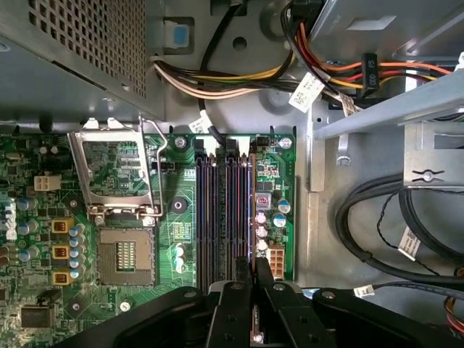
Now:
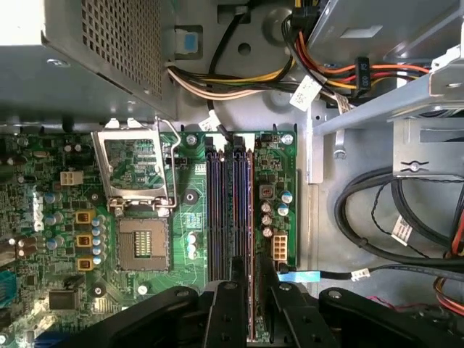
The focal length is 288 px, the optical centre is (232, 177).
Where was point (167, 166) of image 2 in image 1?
[153, 171]
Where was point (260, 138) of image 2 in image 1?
[256, 142]
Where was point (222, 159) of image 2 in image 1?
[213, 164]
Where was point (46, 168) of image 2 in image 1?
[19, 171]
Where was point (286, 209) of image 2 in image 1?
[283, 220]
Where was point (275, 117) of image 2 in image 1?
[273, 118]
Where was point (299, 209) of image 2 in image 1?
[298, 220]
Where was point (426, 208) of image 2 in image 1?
[436, 220]
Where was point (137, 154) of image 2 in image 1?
[120, 158]
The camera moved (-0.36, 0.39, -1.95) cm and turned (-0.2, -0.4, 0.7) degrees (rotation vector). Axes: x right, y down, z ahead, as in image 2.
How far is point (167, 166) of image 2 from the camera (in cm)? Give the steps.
In image 1: (153, 171)
Lens distortion: small
Without the rotation = (153, 171) rotated by (0.2, 0.4, -0.7) degrees = (155, 171)
Parallax in x = 155 - 167 = -12 px
Pixels from centre = 155 - 232 = -77 px
Depth = (focal length × move right - pixels from centre × move ahead) / parallax = (288 × (-0.36) - (-77) × (-1.95)) / (-12) = (-103.68 - 150.15) / (-12) = -253.83 / (-12) = 21.2 cm
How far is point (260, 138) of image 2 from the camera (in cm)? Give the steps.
In image 1: (256, 142)
Lens distortion: small
Without the rotation = (256, 142) rotated by (0.2, 0.4, -0.7) degrees = (258, 141)
Parallax in y = 141 - 138 = 3 px, too small to triangulate
Depth ≈ 21.3 cm
